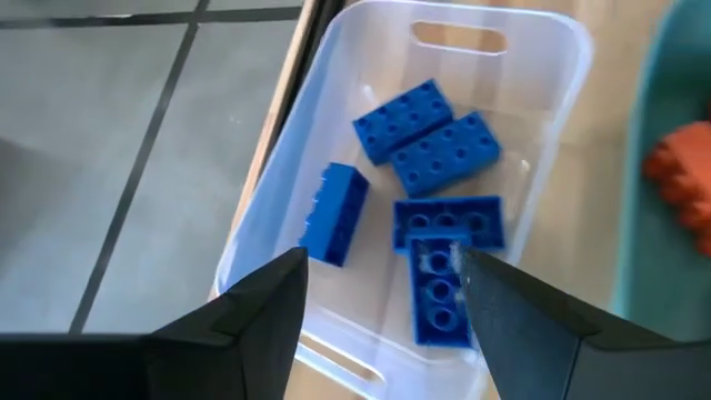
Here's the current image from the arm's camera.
In a left-to-right mirrored copy of this picture, which half holds the orange two-by-four studded block at (678,165): right or left?
left
Hooking the orange two-by-four studded block at (678,165) and towing it rightward across the picture would take it which way, away from the centre or toward the centre?
away from the centre
